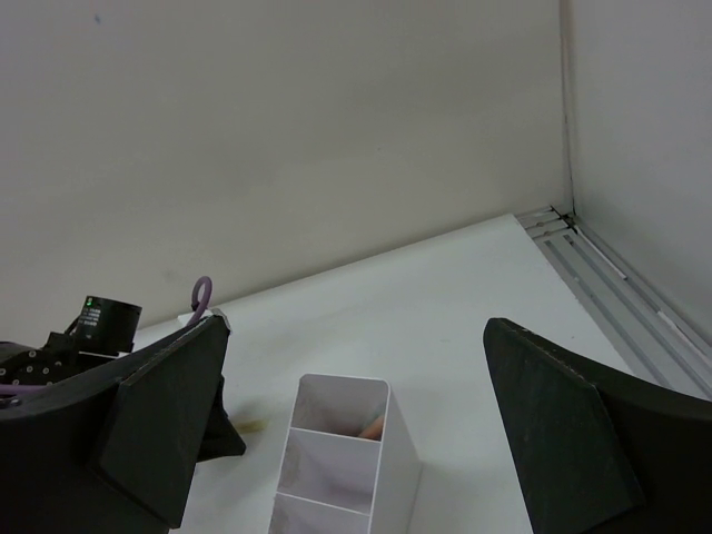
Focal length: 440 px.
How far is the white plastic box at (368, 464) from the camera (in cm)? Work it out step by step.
True span ≈ 13.5 cm
Edge pixels: (285, 449), (419, 474)
Span in the image = √((419 - 285)² + (474 - 449)²) = 136 px
Distance = focal length · true span / span in the image = 440 · 13.5 / 136 = 43.7 cm
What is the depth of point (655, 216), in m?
0.527
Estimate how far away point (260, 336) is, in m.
0.704
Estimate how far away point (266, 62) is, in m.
0.583
